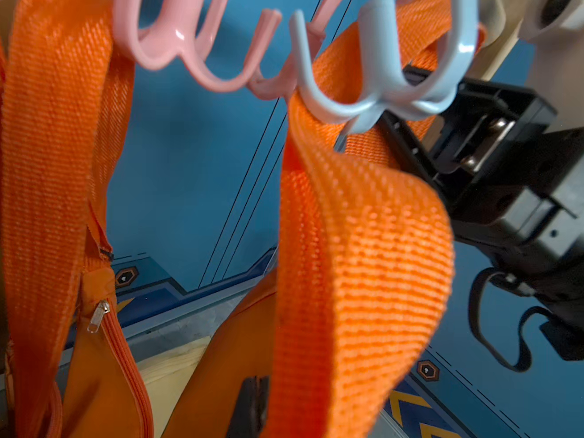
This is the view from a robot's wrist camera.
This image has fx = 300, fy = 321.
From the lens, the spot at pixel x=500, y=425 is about 0.609 metres away.
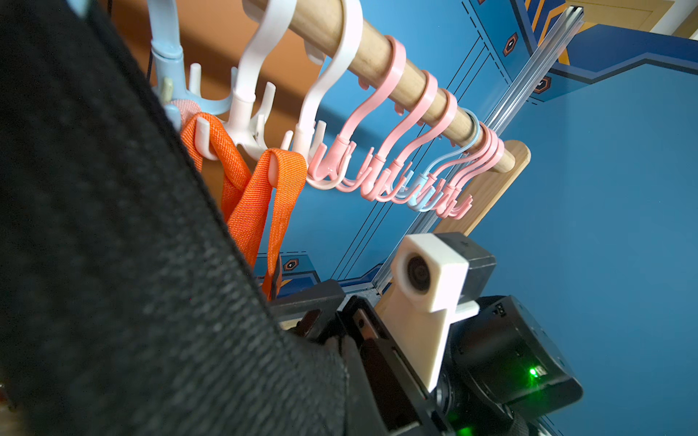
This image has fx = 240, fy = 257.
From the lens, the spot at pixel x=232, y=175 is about 0.173 metres away.
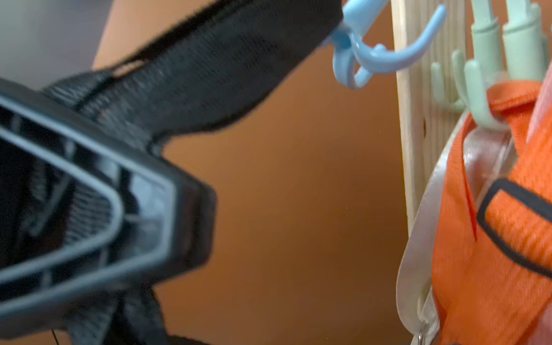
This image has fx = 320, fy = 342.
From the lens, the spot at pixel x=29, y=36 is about 0.121 metres away.
